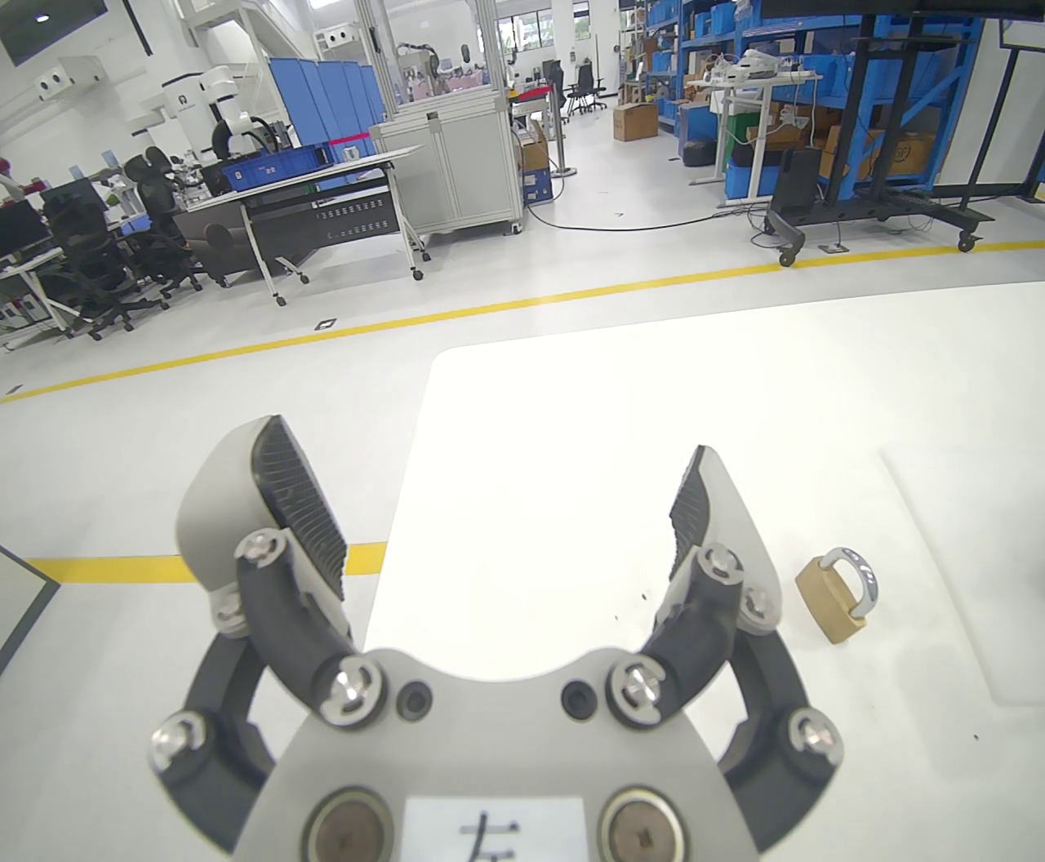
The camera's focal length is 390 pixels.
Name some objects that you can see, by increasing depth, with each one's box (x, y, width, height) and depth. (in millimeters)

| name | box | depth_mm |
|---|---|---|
| brass padlock | [795, 547, 83, 97] | 230 |
| white desk | [366, 283, 679, 579] | 324 |
| black rolling stand | [764, 15, 230, 251] | 1901 |
| cardboard box | [820, 126, 115, 54] | 2043 |
| blue plastic bin | [222, 144, 113, 47] | 2067 |
| white desk | [689, 70, 132, 135] | 2543 |
| blue plastic bin | [725, 158, 55, 42] | 2576 |
| blue plastic bin | [710, 2, 26, 33] | 2965 |
| black office chair | [124, 147, 81, 152] | 3085 |
| cardboard box | [521, 121, 28, 51] | 3298 |
| blue plastic bin | [522, 168, 31, 36] | 3447 |
| cardboard box | [613, 103, 46, 38] | 4788 |
| black office chair | [567, 61, 40, 57] | 5741 |

